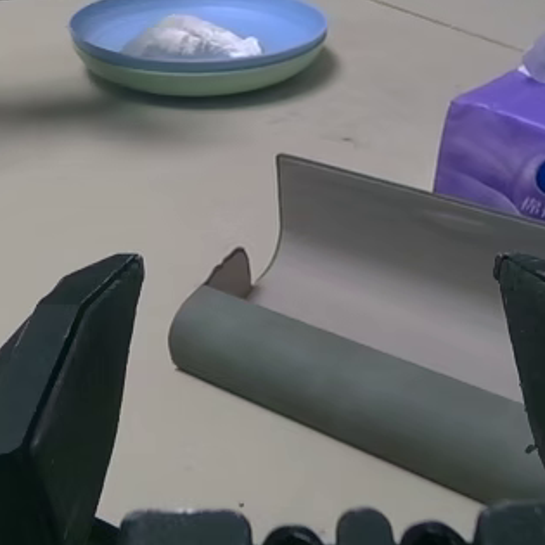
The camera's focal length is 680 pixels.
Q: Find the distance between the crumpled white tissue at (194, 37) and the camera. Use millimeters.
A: 447 millimeters
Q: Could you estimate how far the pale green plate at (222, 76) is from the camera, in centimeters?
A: 44 centimeters
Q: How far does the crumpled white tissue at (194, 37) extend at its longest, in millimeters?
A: 79 millimeters
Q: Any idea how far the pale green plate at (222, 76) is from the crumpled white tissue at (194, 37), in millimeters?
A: 35 millimeters
